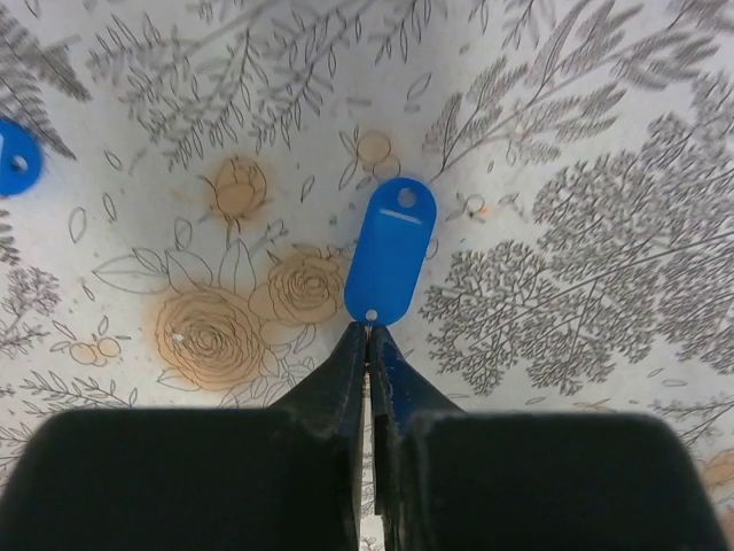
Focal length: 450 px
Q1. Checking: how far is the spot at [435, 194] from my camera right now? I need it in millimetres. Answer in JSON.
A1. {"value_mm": 143}

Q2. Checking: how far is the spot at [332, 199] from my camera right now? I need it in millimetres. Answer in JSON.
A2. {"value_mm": 143}

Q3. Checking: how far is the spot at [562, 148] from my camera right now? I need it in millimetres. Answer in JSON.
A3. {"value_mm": 137}

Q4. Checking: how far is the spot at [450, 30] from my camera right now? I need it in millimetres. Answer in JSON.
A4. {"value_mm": 126}

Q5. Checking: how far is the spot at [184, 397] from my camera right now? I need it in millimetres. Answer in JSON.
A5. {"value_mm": 170}

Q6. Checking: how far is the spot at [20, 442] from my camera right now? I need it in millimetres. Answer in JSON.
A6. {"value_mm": 178}

